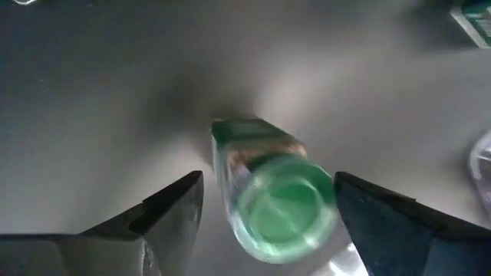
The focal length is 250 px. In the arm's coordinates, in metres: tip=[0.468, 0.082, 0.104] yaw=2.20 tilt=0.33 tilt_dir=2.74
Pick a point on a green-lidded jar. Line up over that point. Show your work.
Green-lidded jar: at (273, 201)
Going straight down, the gripper lands at: (272, 181)
Error right in the picture: about -0.005 m
Error up in the picture: about -0.004 m
Picture right, in the arm's axes = (cos(yaw), sin(yaw)) = (cos(2.20), sin(2.20)) = (-0.589, 0.808)
Picture up, in the arm's axes = (-sin(yaw), cos(yaw)) = (-0.808, -0.589)
Move = error right * picture right + error up * picture up = -0.005 * (-0.589, 0.808) + (-0.004) * (-0.808, -0.589) = (0.006, -0.002) m
Target = tip + move = (0.468, 0.082) + (0.006, -0.002) = (0.474, 0.080) m
Length of the move = sqrt(0.006^2 + (-0.002)^2) = 0.006 m
Lined up before moving (within 0.02 m)? 0.006 < 0.02, so yes
